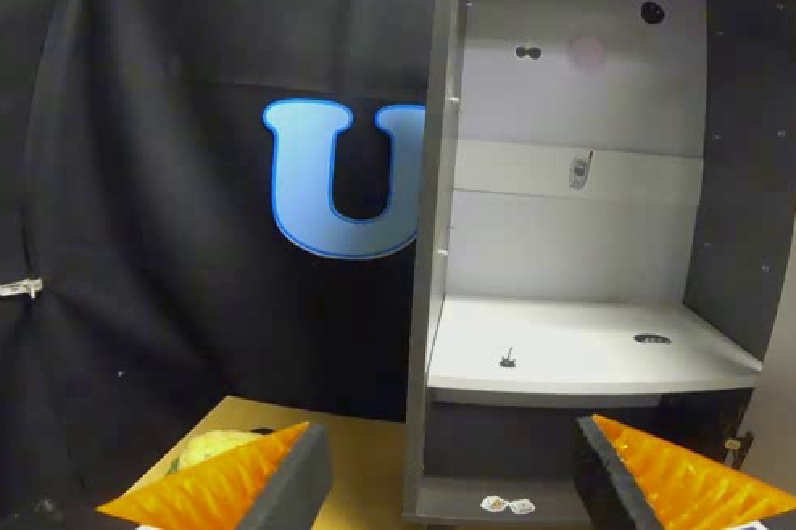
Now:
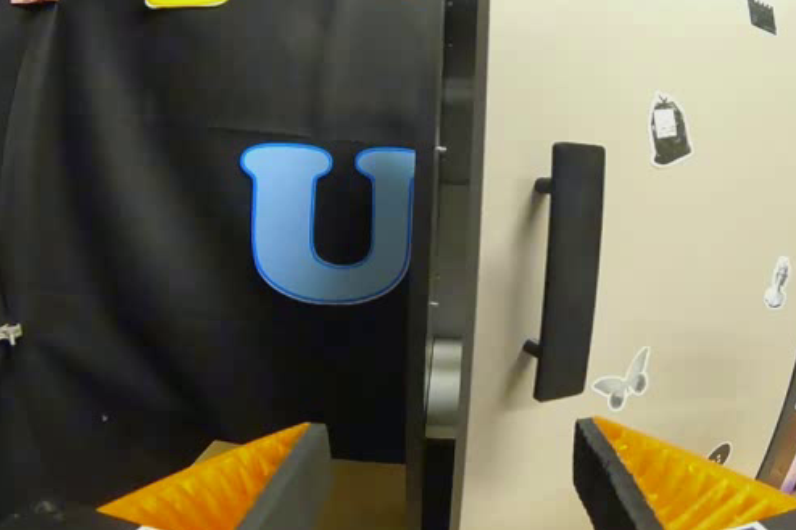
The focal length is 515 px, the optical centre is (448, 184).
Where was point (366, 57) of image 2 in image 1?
[388, 17]
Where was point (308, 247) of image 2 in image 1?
[327, 202]
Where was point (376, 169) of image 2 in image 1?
[395, 126]
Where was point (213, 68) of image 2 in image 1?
[238, 28]
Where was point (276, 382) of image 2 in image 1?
[291, 333]
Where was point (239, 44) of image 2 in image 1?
[264, 5]
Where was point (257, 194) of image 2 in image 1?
[278, 149]
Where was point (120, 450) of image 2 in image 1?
[134, 403]
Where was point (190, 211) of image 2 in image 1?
[213, 167]
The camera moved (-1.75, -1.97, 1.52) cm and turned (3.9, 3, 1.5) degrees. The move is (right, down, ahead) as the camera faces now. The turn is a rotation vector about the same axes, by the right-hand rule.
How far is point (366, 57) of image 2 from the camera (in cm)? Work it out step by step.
Same point in image 1: (388, 17)
Lens distortion: too large to triangulate
Estimated depth ≈ 84.8 cm
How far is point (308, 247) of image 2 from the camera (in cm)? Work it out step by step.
Same point in image 1: (327, 202)
Lens distortion: too large to triangulate
Estimated depth ≈ 81.4 cm
